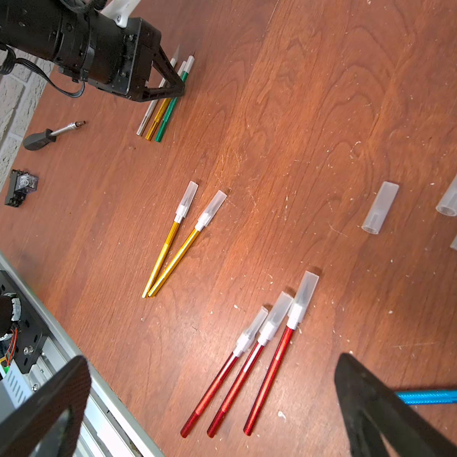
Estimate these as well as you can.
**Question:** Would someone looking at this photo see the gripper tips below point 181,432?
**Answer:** no

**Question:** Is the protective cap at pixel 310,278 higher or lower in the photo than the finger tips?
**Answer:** higher

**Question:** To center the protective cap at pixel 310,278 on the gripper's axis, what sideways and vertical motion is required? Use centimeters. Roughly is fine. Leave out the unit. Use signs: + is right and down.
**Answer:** [+8, +5]

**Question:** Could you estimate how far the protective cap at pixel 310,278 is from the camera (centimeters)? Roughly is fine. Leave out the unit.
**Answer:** 22

